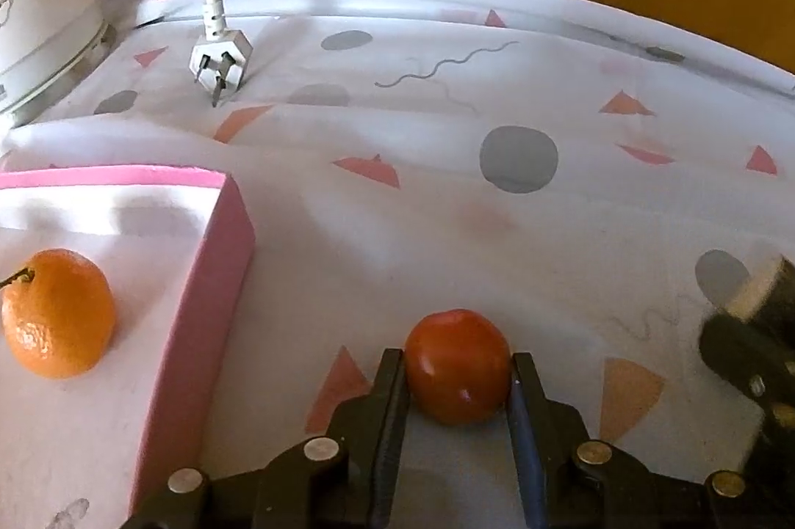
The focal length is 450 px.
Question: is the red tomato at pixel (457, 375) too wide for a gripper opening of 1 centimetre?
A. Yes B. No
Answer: A. Yes

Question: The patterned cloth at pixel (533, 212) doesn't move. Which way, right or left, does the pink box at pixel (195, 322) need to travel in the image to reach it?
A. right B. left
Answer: A. right

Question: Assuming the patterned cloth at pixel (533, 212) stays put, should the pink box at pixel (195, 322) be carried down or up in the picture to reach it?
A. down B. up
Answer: B. up

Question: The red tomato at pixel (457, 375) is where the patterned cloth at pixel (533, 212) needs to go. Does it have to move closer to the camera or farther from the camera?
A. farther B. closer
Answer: B. closer

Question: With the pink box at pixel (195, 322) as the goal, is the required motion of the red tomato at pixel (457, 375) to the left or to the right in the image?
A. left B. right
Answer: A. left

